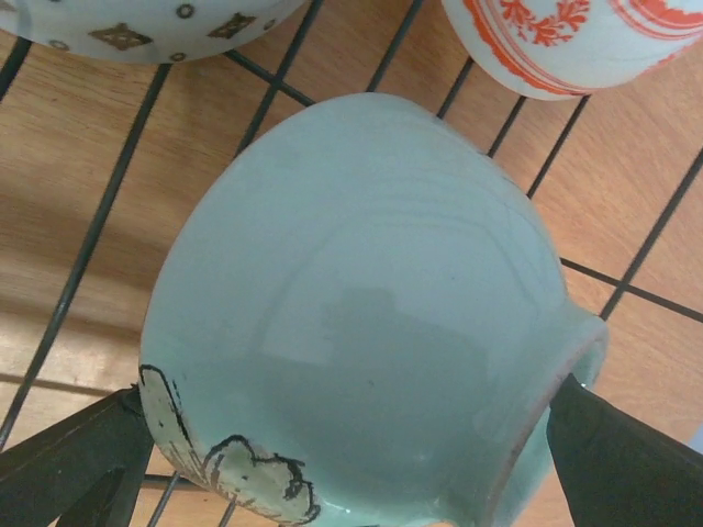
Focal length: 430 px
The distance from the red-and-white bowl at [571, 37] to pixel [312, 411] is 4.6 inches.
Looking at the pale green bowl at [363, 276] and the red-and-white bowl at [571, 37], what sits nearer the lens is the pale green bowl.
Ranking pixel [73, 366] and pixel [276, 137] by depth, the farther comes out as pixel [73, 366].
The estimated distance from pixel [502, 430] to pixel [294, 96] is 4.0 inches.
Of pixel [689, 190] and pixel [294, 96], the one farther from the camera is pixel [689, 190].
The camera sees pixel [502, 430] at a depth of 3.1 inches.
